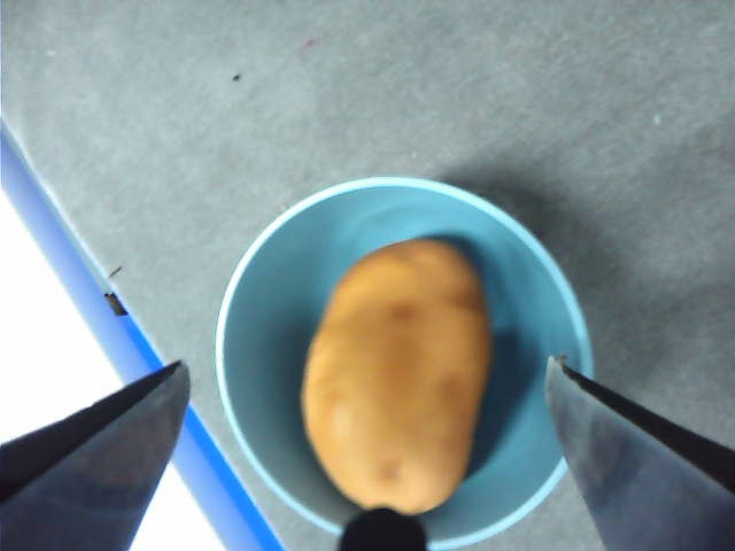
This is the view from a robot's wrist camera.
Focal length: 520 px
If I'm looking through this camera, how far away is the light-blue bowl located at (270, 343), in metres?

Approximately 0.193 metres.

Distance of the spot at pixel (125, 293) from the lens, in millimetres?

Roughly 248 millimetres from the viewpoint.

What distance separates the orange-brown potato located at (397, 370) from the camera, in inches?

It's about 6.0 inches away.

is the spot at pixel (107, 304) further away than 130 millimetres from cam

Yes.

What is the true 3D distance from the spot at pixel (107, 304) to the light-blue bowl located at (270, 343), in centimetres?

Close to 10.8 centimetres.

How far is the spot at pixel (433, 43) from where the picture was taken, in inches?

The camera is 7.8 inches from the spot at pixel (433, 43).

